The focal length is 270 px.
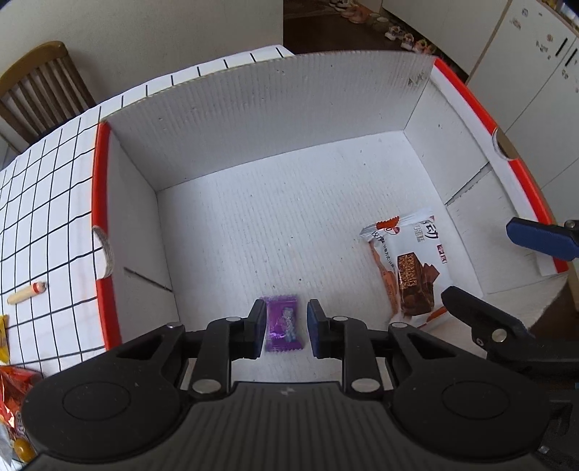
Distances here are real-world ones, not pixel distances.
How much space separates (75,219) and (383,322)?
1.082 ft

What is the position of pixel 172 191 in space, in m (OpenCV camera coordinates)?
(-0.109, -0.048, 0.240)

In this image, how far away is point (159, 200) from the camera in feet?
0.778

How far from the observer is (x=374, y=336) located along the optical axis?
0.093 m

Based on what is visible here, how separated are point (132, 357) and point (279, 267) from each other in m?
0.155

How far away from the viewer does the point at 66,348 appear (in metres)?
0.189

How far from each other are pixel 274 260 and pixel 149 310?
108mm

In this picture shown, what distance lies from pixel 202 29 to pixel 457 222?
1.061 m

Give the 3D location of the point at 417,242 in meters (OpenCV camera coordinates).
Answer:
(0.102, 0.001, 0.196)

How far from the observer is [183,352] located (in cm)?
8.6

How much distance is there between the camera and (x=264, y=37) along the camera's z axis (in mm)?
898

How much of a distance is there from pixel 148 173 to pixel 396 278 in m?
0.223

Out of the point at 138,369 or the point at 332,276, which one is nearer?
the point at 138,369

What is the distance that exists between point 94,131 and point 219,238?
0.253 m

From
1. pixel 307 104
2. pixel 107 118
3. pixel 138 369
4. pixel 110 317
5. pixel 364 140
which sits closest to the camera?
pixel 138 369

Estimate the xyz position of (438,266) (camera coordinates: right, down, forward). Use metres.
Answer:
(0.120, 0.020, 0.190)

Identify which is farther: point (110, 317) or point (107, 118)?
point (107, 118)

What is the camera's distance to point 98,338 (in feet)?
0.643

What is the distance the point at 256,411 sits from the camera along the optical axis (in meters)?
0.052

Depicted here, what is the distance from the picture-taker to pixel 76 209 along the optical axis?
0.238m

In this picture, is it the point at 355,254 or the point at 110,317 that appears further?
the point at 355,254

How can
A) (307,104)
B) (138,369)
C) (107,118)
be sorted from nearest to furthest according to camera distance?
(138,369), (107,118), (307,104)

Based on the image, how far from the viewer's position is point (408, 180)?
0.824 feet
